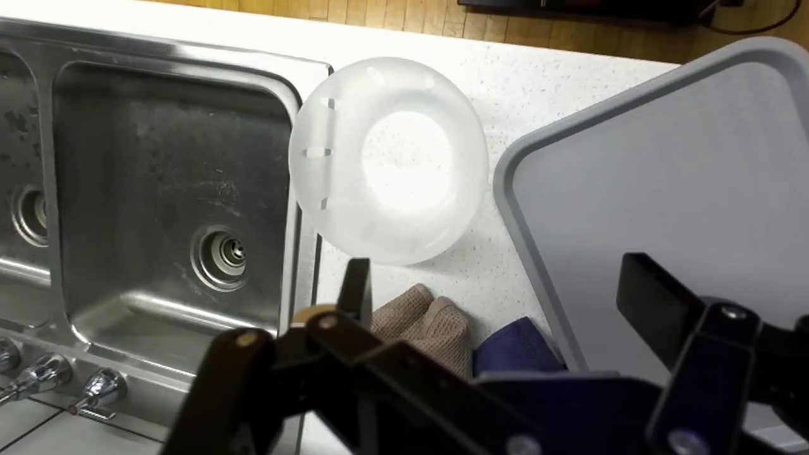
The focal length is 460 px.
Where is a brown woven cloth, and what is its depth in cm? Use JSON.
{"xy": [422, 320], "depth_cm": 53.5}
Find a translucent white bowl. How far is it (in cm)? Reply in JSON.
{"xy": [389, 157], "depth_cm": 53.0}
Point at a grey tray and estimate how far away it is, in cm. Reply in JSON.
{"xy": [664, 174], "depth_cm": 46.5}
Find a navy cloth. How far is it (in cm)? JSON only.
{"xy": [515, 351], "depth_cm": 50.4}
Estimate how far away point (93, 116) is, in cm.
69.7
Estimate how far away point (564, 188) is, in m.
0.490
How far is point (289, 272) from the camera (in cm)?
59.4
